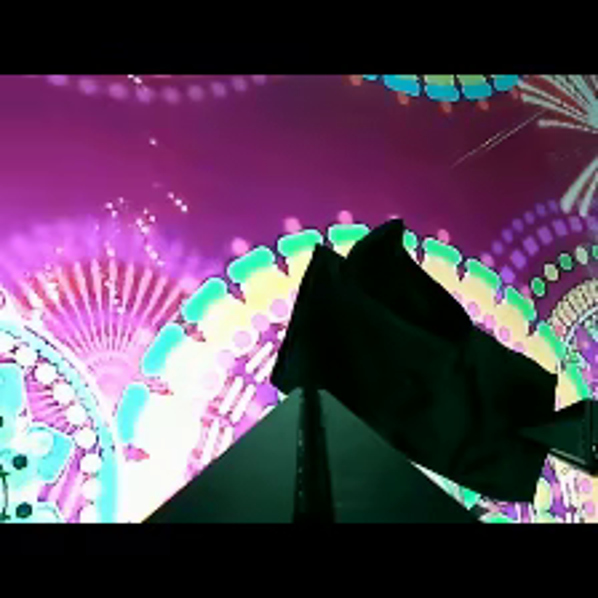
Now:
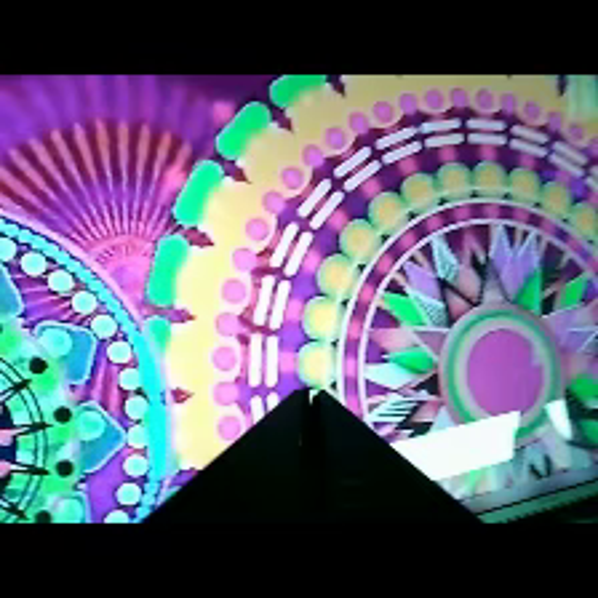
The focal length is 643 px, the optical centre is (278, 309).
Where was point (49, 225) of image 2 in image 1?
[56, 334]
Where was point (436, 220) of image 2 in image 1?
hidden
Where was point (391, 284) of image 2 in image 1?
hidden
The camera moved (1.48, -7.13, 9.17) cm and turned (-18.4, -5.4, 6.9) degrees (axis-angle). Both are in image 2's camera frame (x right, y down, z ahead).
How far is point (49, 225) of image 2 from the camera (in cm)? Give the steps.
Same point in image 1: (56, 334)
Lens distortion: small
Corrected for the turn = (56, 334) rotated by (18.4, 5.4, -6.9) degrees = (108, 149)
Parallax in y = 149 − 225 = -76 px
Pixels from centre = 149 − 309 = -160 px
Depth = (focal length × move down − pixels from centre × move ahead) ÷ parallax = (643 × (-7.13) − (-160) × 9.17) ÷ (-76) = (-4584.59 − (-1467.2)) ÷ (-76) = -3117.39 ÷ (-76) = 41.0 cm
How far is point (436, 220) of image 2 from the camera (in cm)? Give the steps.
Same point in image 1: hidden, so can't triangulate
Estimated depth ≈ 50.3 cm
